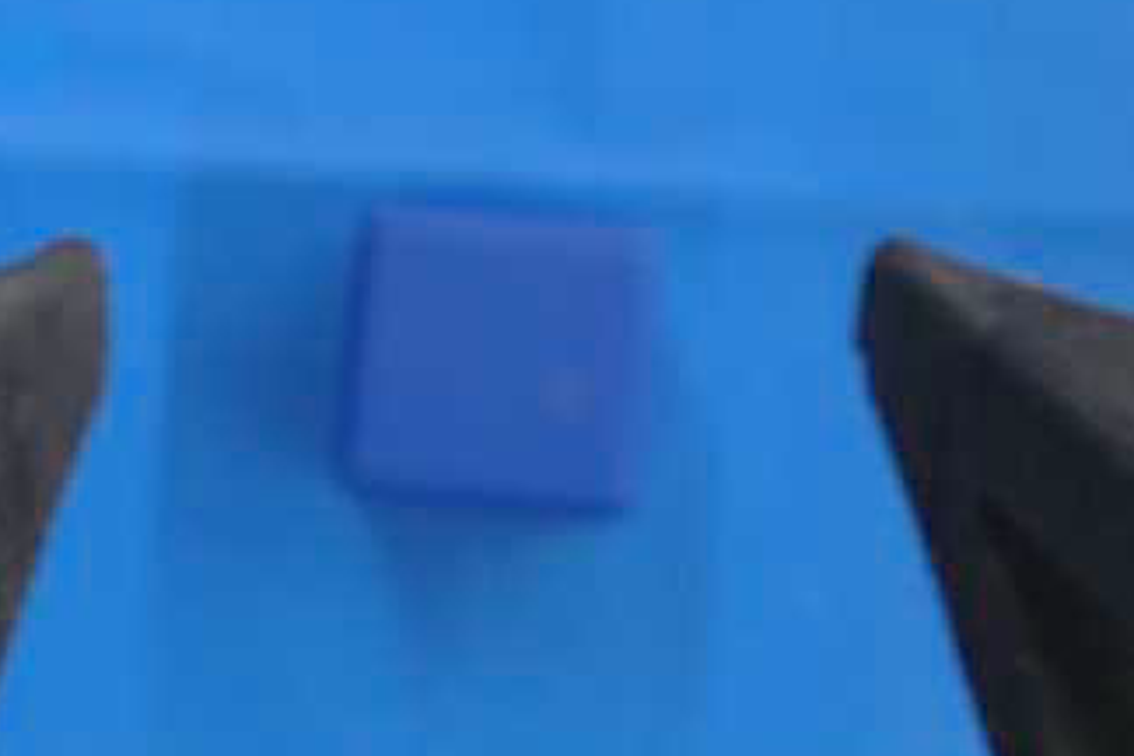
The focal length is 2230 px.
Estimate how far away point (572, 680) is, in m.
0.32
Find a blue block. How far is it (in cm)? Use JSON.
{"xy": [491, 358], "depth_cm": 28.9}
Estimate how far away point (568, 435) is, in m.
0.29
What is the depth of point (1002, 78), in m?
0.33
